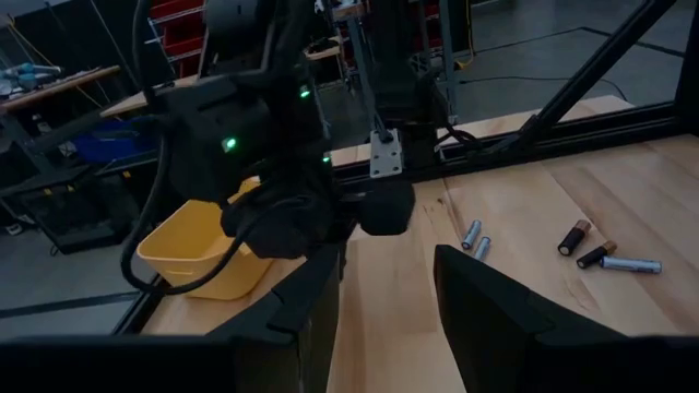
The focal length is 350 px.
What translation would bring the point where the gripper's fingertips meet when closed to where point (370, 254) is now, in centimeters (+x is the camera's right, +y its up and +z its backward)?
(1.3, -4.7, -31.8)

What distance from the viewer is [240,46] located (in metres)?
0.250

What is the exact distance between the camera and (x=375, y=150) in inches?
24.17

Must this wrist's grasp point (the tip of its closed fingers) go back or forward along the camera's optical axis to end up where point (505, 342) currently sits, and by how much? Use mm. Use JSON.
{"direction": "back", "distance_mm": 44}

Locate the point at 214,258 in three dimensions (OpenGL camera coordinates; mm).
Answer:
(-143, -61, -369)

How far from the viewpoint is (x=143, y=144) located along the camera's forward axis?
280.6cm

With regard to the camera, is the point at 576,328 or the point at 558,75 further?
the point at 558,75

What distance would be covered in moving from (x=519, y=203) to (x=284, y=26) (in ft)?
1.139

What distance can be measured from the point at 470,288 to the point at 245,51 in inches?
9.14

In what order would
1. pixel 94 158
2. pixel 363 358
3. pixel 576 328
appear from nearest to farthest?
pixel 576 328, pixel 363 358, pixel 94 158

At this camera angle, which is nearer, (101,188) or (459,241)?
(459,241)

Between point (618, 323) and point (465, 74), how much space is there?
360.4 centimetres

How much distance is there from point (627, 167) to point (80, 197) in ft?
9.171

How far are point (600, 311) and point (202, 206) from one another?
486 millimetres

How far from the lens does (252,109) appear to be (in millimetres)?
234

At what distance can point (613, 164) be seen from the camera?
460 mm

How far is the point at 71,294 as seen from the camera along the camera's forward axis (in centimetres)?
201.9

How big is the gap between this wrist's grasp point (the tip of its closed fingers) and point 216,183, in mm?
146

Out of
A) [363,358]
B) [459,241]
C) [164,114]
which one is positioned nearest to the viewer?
[164,114]

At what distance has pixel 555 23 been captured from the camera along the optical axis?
4.043 m

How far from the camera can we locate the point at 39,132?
3012 millimetres

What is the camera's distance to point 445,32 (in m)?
2.682

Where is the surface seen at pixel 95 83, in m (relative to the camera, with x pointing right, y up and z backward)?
(-2.513, 1.140, -3.432)

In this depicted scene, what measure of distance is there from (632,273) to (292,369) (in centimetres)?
37.7

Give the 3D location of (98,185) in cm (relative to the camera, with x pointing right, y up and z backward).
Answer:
(-165.1, 9.6, -228.7)

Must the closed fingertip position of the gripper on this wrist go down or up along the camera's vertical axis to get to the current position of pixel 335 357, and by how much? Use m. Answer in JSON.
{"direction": "down", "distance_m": 0.125}

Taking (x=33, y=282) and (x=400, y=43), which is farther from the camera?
(x=33, y=282)
